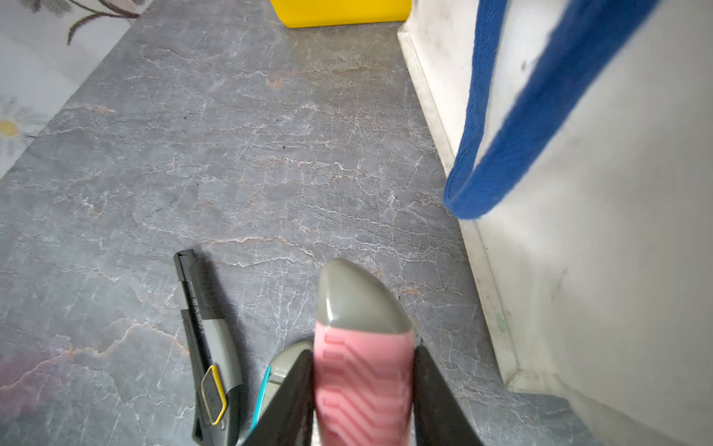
the point at 257,410 farther than the point at 391,372 by ... 4.4 in
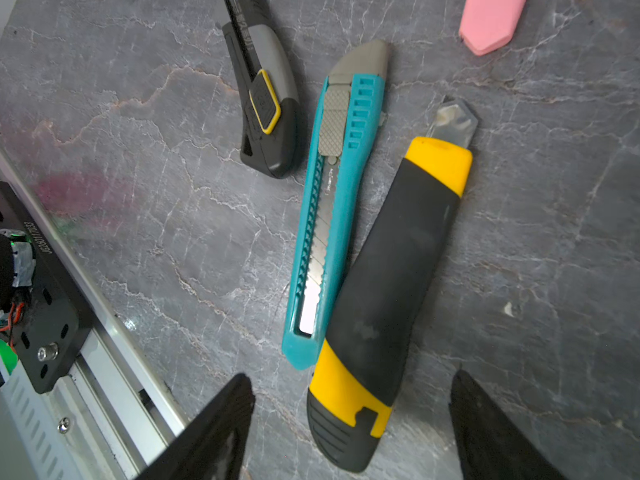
the black-and-grey knife at 264,100 farther than the point at 481,141 by ... 1.0 in
